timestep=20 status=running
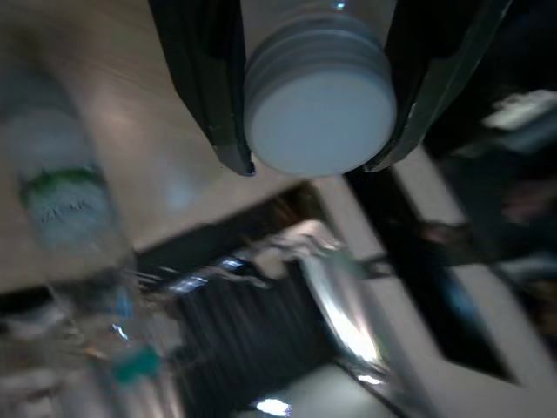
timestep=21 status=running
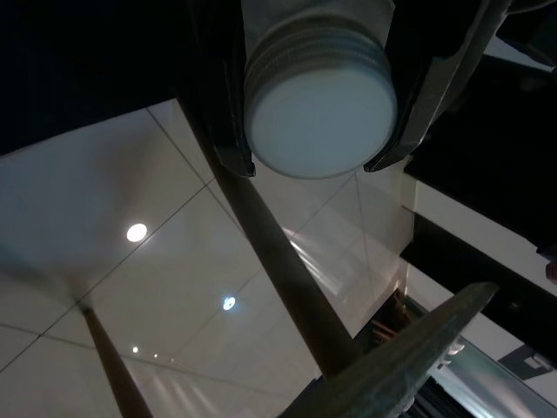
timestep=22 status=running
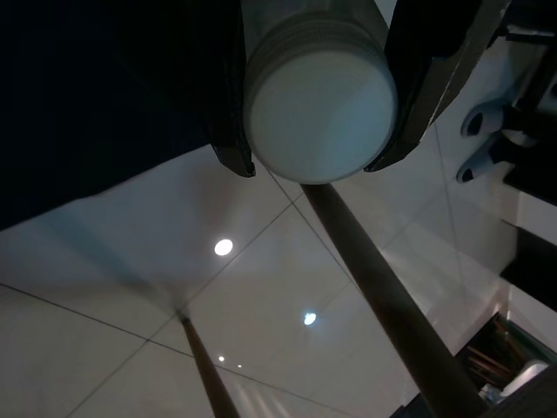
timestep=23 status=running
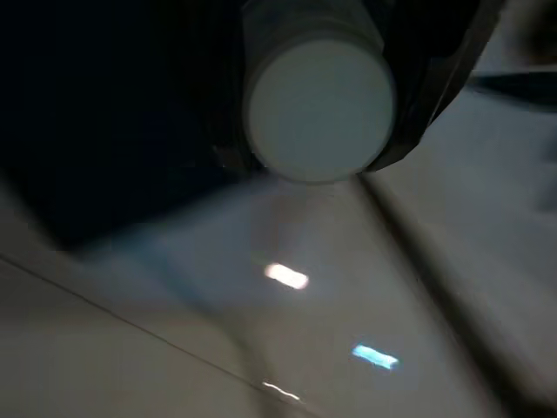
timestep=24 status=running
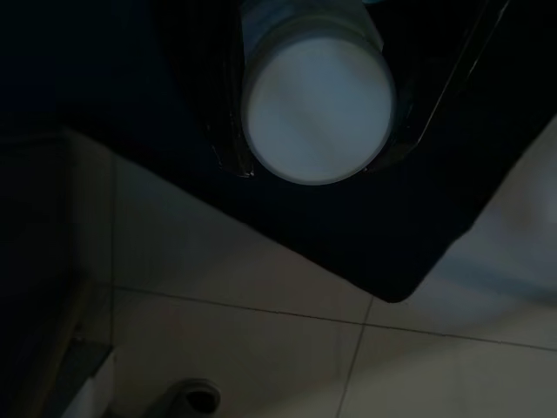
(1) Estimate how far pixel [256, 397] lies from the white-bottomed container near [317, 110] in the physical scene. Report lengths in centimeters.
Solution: About 98.8 cm.
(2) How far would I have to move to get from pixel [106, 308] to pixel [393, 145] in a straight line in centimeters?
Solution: Somewhere around 92.9 cm.
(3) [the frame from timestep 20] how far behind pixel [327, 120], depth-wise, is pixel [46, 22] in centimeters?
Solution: Something like 12.0 cm.
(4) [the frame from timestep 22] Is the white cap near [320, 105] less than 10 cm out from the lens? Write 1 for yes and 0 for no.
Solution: 1
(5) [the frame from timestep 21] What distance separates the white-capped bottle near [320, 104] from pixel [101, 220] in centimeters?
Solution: 90.7 cm
